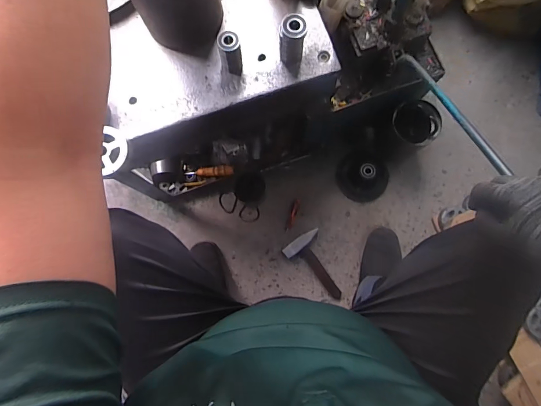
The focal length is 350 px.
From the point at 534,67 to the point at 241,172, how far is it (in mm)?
1009

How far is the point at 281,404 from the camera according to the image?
0.299 metres

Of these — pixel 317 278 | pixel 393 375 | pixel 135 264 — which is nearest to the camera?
pixel 393 375

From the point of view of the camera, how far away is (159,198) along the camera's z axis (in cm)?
94.3

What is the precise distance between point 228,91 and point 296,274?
0.577 m

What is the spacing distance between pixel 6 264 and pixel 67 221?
38 millimetres

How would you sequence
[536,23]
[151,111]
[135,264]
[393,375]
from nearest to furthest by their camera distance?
[393,375] → [135,264] → [151,111] → [536,23]

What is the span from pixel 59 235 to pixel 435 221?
3.211ft

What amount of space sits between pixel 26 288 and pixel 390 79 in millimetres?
768

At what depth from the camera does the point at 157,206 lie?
3.300 ft

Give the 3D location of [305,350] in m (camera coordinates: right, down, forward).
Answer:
(0.041, 0.172, 0.405)

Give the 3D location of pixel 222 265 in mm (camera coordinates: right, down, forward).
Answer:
(-134, 173, 961)

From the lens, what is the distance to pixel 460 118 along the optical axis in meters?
0.507

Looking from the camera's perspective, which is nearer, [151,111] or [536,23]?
[151,111]

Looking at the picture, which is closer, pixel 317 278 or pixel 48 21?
pixel 48 21

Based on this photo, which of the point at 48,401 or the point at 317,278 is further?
the point at 317,278

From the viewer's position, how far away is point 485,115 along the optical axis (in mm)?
1068

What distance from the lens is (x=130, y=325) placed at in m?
0.481

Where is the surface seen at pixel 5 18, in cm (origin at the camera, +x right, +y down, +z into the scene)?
(-14.9, -10.4, 19.6)

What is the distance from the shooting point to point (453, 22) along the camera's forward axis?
42.71 inches

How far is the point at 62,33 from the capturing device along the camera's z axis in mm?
213

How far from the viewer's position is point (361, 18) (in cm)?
68.8

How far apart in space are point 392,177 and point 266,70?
0.585m
